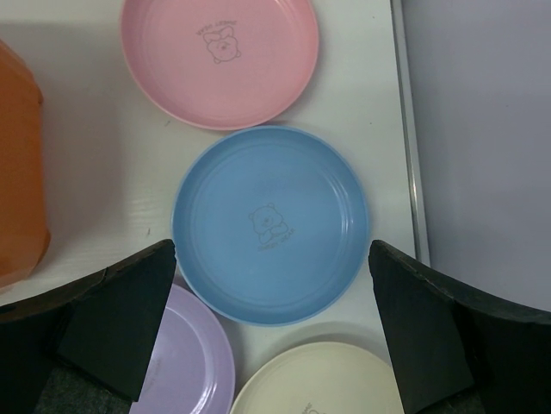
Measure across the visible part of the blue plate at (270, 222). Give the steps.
Actual span ≈ 20.2 cm
Edge pixels: (252, 129), (289, 323)
Span in pixels = √((289 − 252)² + (323 − 129)²) = 197 px
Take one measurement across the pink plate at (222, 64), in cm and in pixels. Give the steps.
Actual span ≈ 18.9 cm
Edge pixels: (128, 65), (314, 65)
Span in pixels = 314 − 128 = 186 px
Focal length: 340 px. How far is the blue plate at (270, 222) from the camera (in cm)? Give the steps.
Depth = focal length × actual span ÷ span in pixels = 340 × 20.2 ÷ 197 = 34.9 cm
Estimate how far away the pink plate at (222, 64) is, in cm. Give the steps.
Depth = focal length × actual span ÷ span in pixels = 340 × 18.9 ÷ 186 = 34.5 cm
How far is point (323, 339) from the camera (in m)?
0.364
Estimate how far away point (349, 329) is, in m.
0.368
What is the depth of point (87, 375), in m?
0.084
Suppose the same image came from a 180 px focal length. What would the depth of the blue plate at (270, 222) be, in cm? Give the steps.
Depth = focal length × actual span ÷ span in pixels = 180 × 20.2 ÷ 197 = 18.5 cm
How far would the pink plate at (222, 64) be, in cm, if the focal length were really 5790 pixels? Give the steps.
Depth = focal length × actual span ÷ span in pixels = 5790 × 18.9 ÷ 186 = 588.3 cm
